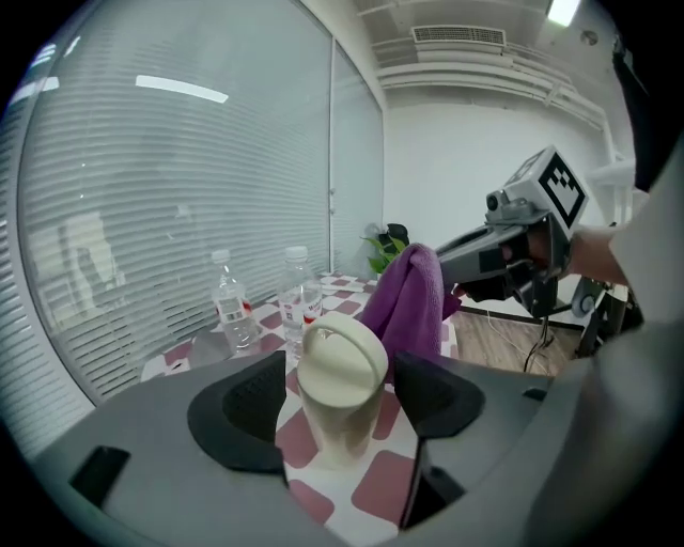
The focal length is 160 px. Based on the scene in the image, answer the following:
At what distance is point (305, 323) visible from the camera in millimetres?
229

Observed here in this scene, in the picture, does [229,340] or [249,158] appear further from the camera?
[249,158]

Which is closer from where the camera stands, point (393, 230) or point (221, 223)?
point (221, 223)

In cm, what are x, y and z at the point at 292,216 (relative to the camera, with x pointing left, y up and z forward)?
(21.3, 23.8, 63.9)

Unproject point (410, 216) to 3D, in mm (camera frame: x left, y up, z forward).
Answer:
(-775, 649, 1708)

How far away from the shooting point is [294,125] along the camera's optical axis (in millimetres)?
527

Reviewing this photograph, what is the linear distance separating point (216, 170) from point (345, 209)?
784 mm

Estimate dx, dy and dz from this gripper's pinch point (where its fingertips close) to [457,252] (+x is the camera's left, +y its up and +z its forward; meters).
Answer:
(-0.096, 0.072, 0.018)

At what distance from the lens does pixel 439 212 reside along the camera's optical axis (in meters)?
1.56

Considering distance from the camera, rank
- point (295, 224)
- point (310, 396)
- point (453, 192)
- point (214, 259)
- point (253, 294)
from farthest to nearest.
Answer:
1. point (453, 192)
2. point (295, 224)
3. point (253, 294)
4. point (214, 259)
5. point (310, 396)

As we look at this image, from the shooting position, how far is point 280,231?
23.63 inches

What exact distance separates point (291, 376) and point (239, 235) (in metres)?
0.43

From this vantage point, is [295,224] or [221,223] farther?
[295,224]

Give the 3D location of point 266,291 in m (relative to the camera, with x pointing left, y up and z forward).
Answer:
(0.292, -0.070, 0.581)

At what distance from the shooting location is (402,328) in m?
0.13

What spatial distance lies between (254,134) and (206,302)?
1.864ft

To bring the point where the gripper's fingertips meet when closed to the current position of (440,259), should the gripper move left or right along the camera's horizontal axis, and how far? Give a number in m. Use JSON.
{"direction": "right", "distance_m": 0.085}

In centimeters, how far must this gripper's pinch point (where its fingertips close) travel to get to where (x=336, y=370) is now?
3.6

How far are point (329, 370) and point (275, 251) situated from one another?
23.39 inches

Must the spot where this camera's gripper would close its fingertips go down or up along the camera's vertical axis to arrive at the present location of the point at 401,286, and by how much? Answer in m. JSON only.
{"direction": "up", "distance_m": 0.040}

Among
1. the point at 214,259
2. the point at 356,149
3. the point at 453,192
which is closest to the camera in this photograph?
the point at 214,259

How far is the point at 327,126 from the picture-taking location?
0.70 metres

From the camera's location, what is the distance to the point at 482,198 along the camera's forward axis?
130.6 cm

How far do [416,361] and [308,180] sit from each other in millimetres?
798

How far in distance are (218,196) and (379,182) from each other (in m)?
1.61

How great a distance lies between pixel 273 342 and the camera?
353 millimetres

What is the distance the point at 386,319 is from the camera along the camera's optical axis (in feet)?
0.51
